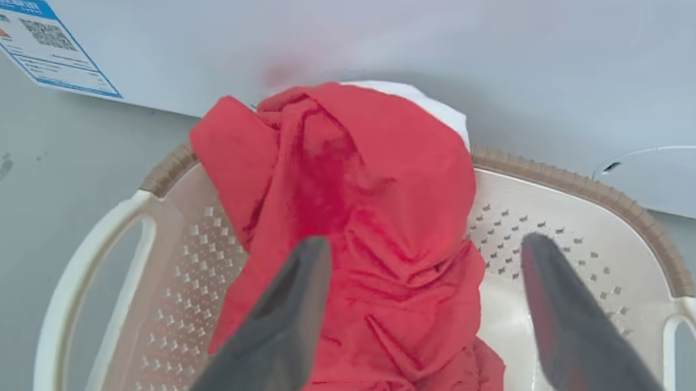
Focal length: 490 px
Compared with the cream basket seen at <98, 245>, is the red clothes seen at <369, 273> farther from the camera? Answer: Yes
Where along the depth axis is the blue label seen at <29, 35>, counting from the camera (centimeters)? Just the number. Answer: 37.5
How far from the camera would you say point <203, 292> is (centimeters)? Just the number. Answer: 32.6
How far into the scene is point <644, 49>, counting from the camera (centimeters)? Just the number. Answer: 22.9
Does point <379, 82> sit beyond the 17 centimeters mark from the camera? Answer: Yes
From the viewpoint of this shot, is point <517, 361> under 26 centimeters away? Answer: No
